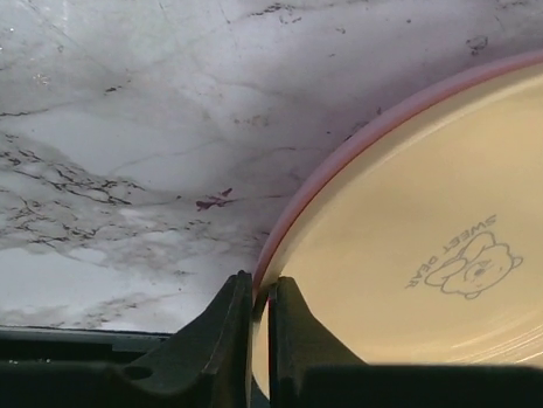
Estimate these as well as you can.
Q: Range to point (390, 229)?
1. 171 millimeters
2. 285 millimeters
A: 1. 171 millimeters
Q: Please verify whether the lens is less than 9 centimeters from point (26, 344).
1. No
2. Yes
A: 1. No
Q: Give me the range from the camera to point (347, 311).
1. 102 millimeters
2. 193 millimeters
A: 2. 193 millimeters
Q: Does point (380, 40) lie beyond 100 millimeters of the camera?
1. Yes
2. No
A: 1. Yes
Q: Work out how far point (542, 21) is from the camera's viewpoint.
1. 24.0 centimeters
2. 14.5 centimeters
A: 2. 14.5 centimeters
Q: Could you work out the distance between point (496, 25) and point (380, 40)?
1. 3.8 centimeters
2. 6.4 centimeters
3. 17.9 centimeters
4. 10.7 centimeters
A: 1. 3.8 centimeters
